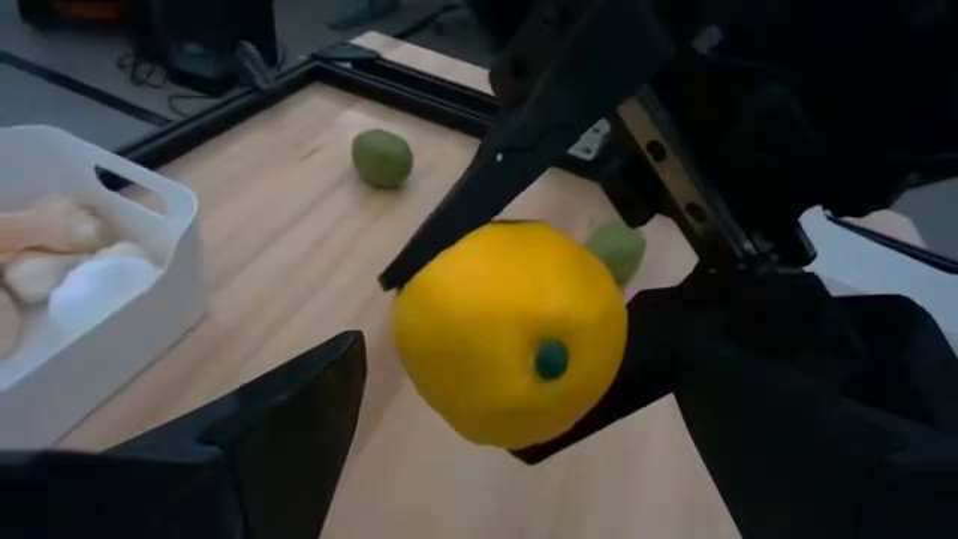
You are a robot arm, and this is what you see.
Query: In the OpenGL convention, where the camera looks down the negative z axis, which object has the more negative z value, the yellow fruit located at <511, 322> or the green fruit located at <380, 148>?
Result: the green fruit
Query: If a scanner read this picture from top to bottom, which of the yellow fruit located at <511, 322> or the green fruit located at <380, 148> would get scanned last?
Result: the yellow fruit
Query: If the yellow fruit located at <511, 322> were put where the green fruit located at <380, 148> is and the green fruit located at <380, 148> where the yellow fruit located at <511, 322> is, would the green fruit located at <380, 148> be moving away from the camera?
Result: no
